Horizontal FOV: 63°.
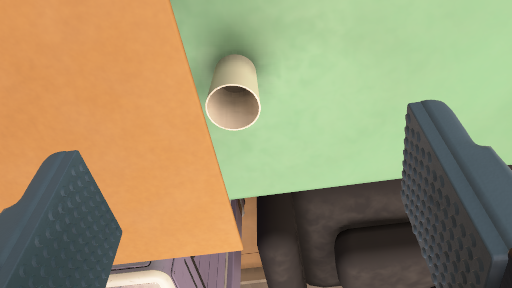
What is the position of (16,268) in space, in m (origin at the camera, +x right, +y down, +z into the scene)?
(-0.052, 0.027, 0.091)

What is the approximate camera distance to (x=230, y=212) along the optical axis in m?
0.348

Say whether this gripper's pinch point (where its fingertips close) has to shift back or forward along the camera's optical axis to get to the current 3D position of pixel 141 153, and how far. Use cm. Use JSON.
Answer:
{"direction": "forward", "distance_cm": 17.7}

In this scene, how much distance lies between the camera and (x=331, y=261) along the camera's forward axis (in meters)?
1.625

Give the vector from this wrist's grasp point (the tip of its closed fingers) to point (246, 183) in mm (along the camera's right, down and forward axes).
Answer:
(-14, 58, 587)

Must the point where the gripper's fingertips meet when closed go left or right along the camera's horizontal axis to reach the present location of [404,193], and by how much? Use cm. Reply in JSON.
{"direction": "right", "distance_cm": 4.9}

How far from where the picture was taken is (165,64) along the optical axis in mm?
263

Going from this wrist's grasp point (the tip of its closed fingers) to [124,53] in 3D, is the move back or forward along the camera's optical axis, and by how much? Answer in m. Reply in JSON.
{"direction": "forward", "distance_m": 0.128}

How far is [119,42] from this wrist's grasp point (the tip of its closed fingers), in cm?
16.3

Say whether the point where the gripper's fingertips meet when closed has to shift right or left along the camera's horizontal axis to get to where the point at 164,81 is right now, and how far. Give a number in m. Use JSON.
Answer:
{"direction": "left", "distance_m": 0.057}

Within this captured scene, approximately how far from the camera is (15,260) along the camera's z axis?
93mm

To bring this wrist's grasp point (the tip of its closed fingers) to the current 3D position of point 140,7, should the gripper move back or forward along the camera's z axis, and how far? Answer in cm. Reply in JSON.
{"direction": "forward", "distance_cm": 11.0}

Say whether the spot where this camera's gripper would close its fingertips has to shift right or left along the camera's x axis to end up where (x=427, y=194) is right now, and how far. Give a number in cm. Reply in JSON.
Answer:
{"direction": "right", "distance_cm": 4.7}

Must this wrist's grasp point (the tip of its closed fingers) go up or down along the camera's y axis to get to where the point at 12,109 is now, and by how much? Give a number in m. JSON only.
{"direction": "up", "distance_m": 0.033}

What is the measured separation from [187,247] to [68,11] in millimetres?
221

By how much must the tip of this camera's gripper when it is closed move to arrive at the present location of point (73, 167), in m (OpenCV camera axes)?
(-0.049, -0.003, -0.012)

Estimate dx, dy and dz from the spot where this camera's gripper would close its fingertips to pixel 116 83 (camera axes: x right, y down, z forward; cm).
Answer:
(-8.8, -4.9, 14.1)

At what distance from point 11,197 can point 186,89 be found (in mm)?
180

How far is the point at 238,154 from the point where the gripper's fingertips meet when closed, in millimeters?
548

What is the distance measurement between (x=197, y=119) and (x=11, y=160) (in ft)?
0.479
